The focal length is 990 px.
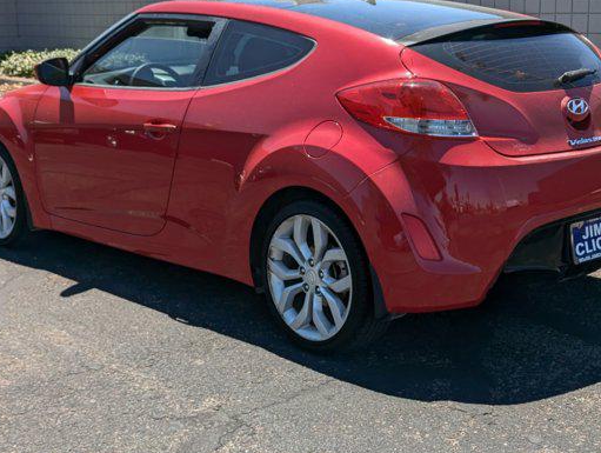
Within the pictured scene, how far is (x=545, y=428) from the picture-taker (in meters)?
3.61

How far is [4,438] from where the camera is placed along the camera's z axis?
3623mm

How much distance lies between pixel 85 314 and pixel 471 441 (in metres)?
2.24

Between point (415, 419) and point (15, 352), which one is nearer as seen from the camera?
point (415, 419)

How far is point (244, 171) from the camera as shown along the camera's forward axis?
14.8 feet

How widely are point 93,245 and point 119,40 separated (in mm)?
1393

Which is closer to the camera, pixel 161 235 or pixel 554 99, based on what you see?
pixel 554 99

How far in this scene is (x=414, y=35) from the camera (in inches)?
169

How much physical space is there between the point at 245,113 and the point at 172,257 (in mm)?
919

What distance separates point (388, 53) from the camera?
13.7 feet

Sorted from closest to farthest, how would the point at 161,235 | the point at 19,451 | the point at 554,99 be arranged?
the point at 19,451 < the point at 554,99 < the point at 161,235

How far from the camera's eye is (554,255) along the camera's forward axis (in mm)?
4108

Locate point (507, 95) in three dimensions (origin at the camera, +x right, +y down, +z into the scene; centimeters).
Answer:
(86, -54, 408)

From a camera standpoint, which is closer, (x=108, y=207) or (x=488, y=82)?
(x=488, y=82)

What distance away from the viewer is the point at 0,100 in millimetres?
6094

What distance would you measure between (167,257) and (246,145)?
0.87 meters

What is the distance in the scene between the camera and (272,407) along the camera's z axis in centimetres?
385

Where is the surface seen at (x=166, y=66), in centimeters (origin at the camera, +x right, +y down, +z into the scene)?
(-69, -83, 514)

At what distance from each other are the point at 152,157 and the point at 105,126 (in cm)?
42

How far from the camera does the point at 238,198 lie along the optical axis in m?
4.57

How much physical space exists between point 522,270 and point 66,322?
222 centimetres

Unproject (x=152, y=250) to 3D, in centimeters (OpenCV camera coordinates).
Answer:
(-77, 12, 514)

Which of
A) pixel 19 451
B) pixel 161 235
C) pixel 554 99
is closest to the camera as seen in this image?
pixel 19 451
